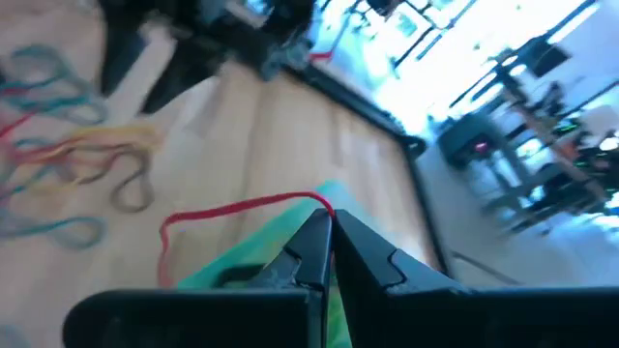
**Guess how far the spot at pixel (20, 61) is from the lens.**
12.0 in

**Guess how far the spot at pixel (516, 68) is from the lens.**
139.4 in

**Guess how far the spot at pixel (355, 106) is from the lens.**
26.9 in

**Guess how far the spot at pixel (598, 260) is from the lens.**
153.5 in

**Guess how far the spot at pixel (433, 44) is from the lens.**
164.0 in

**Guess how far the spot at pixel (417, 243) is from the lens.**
20.5 in

